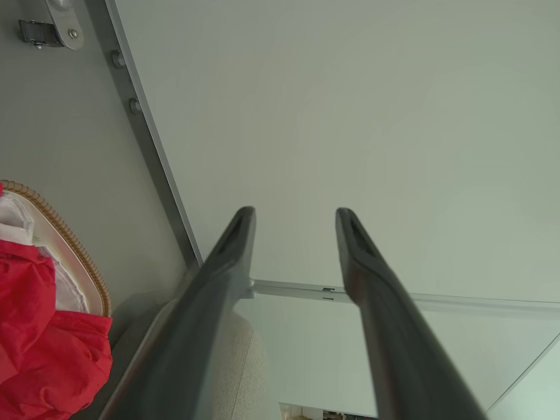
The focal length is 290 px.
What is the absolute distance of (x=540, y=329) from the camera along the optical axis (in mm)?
832

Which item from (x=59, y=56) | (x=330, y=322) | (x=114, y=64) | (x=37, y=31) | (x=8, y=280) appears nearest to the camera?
(x=8, y=280)

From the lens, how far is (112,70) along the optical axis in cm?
61.1

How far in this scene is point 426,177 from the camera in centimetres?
60.0

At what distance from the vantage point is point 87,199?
0.574 meters

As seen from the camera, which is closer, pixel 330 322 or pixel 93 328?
pixel 93 328

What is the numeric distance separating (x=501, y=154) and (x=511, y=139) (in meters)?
0.032

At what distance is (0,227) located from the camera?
0.328 m

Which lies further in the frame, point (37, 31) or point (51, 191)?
point (51, 191)

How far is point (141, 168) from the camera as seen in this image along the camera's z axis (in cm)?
72.6

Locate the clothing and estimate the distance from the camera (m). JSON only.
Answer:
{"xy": [0, 303], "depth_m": 0.344}

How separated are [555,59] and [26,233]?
81.0 centimetres

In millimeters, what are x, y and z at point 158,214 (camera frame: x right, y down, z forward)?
(-341, 14, 809)

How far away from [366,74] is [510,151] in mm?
320

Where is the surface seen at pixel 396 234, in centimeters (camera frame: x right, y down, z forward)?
(29.7, 6.1, 71.5)

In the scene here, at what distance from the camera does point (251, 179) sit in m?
0.689

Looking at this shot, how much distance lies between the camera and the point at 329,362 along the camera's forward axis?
3.867ft

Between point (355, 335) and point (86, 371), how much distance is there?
0.870 m
